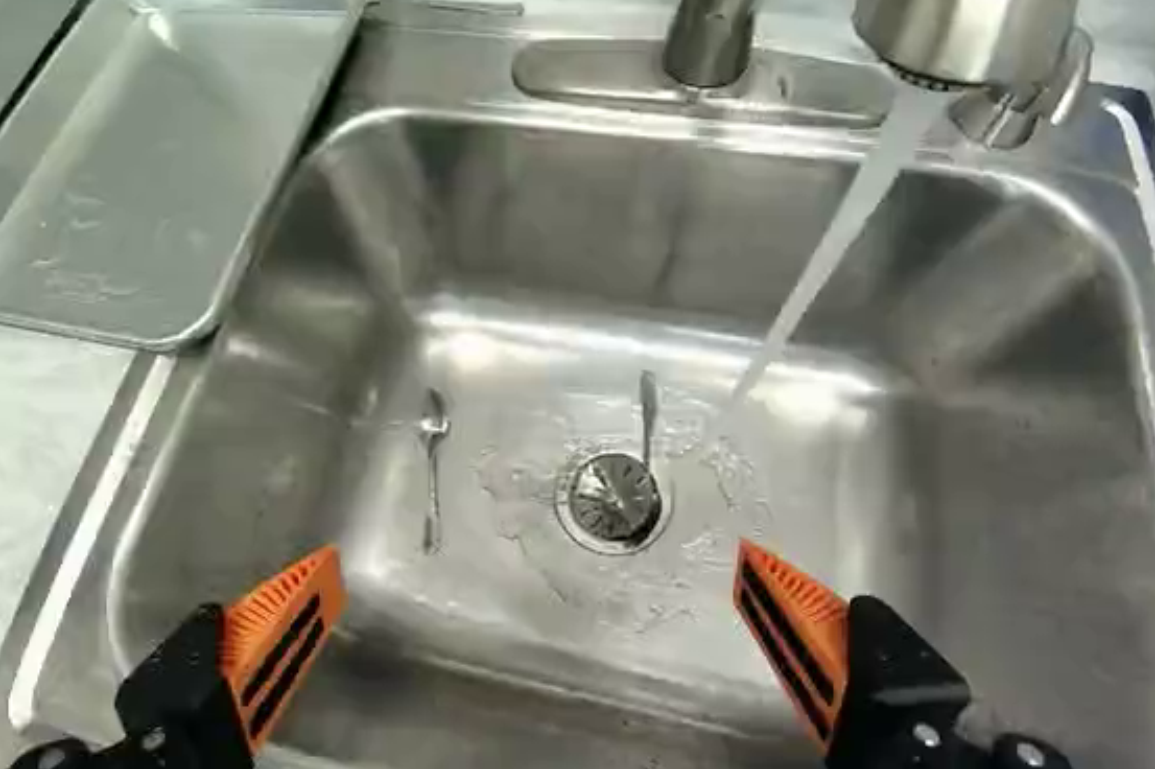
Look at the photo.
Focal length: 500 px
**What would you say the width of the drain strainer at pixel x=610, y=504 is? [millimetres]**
102 millimetres.

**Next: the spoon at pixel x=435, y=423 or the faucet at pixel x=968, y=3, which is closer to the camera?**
The faucet.

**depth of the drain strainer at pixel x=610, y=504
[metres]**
0.48 metres.

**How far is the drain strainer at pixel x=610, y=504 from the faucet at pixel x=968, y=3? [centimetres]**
41 centimetres.

